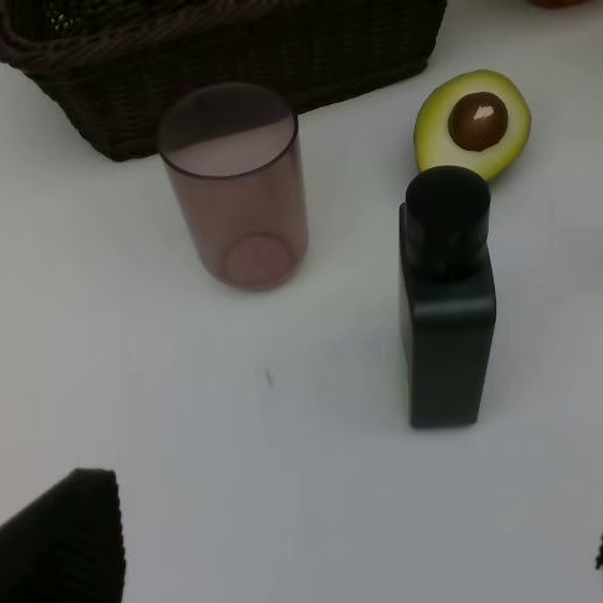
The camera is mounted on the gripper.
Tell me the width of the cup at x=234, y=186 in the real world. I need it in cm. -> 6.4 cm
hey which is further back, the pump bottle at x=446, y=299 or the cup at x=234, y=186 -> The cup
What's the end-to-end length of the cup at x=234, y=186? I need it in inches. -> 4.4 in
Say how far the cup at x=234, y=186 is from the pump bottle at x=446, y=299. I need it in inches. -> 4.6 in
